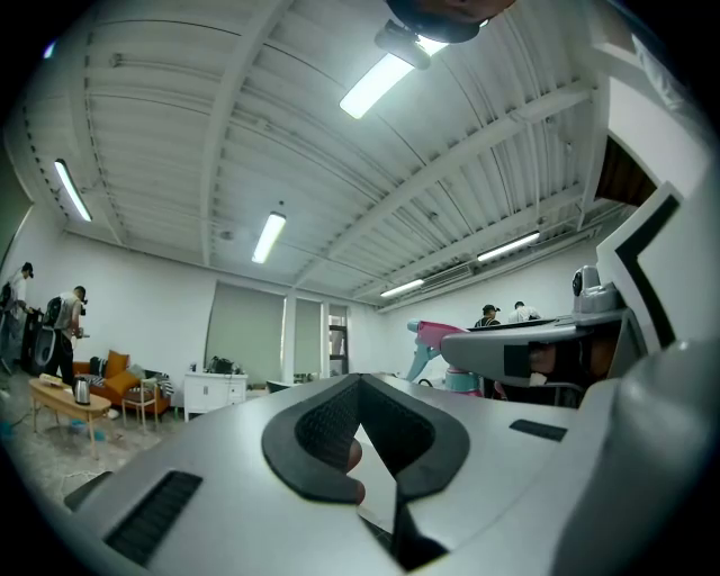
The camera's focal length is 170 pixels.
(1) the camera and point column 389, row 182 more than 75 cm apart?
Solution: Yep.
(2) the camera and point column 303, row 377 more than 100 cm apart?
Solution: Yep.
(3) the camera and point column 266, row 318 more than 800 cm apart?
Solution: Nope.
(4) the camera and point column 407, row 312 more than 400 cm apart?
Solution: Yep.
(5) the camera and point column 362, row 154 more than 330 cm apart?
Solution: Nope.
